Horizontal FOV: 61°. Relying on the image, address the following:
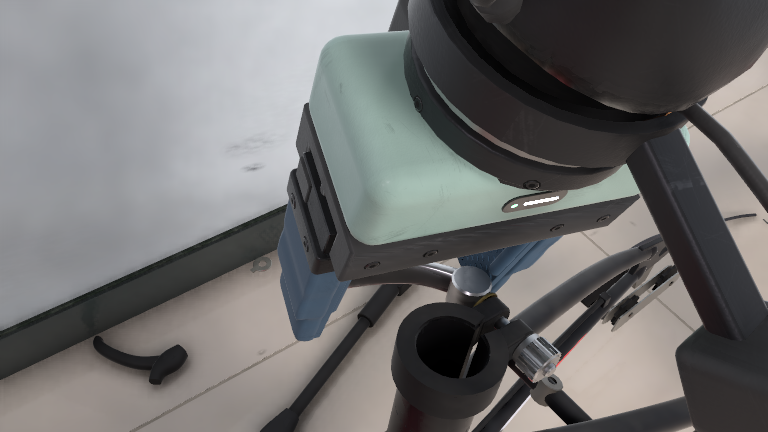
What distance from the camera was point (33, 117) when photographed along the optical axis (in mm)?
535

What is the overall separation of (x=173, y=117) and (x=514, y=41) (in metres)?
0.545

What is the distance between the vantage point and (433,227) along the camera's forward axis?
0.538 ft

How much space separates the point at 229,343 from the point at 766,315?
643 millimetres

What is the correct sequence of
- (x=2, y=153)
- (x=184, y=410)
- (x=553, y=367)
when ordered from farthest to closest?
(x=184, y=410), (x=2, y=153), (x=553, y=367)

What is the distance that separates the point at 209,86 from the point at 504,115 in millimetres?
533

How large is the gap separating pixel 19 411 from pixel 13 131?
11.78 inches

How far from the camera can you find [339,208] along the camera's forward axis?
6.72 inches

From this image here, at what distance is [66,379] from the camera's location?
679 millimetres

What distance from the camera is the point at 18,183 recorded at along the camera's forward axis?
0.563 m

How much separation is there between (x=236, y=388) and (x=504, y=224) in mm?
557

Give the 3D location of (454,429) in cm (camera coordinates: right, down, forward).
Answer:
(2.7, 8.2, 24.9)

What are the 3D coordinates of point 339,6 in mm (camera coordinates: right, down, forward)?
(-44, -209, 646)

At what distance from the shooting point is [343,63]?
156 mm

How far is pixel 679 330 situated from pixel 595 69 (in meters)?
0.707

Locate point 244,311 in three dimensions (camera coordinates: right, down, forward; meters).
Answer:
(-0.160, 0.109, 0.743)

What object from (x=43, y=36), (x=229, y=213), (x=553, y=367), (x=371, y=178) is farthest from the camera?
(x=229, y=213)

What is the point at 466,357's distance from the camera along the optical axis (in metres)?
0.260

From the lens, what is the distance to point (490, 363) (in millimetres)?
235

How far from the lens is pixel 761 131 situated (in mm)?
988

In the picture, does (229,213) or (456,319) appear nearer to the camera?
(456,319)

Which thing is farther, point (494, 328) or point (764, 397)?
point (494, 328)
